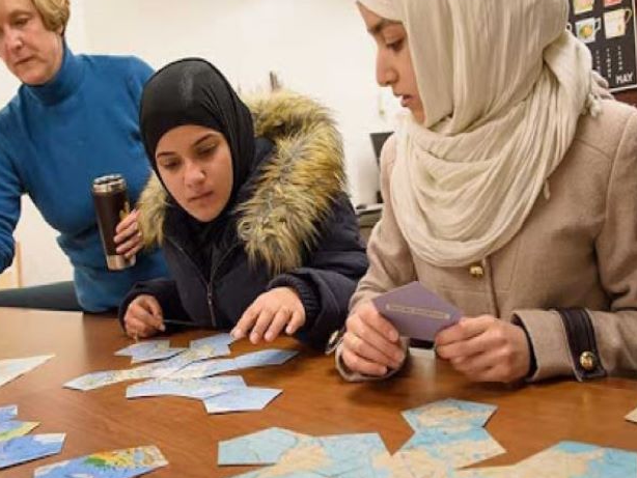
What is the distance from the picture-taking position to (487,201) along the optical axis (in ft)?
3.34

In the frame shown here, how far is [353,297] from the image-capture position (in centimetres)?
124

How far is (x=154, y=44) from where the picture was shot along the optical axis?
5.19 metres

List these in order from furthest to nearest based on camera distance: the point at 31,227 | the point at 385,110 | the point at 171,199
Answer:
the point at 385,110
the point at 31,227
the point at 171,199

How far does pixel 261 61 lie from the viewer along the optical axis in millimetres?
5855

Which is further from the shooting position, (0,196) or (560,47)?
(0,196)

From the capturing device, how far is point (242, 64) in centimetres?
572

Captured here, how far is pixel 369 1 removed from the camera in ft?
3.48

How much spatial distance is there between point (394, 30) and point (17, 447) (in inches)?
31.6

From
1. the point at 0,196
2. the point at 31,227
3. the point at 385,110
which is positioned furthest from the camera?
the point at 385,110

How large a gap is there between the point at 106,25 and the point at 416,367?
4561 mm

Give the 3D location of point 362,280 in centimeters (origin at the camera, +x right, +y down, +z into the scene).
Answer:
(8, 7, 125)

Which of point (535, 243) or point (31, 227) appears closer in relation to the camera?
point (535, 243)

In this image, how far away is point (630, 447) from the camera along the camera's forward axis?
72cm

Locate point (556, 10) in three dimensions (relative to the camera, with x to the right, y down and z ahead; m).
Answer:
(0.35, -0.33, 1.03)

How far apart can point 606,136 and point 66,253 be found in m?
1.55

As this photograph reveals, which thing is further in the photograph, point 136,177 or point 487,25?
point 136,177

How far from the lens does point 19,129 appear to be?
1.88 m

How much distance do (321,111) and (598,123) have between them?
652 millimetres

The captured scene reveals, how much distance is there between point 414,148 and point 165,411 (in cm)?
56

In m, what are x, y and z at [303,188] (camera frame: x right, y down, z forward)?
(-0.03, -0.10, 1.37)

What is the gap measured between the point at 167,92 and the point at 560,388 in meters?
0.90

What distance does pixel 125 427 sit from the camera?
98 centimetres
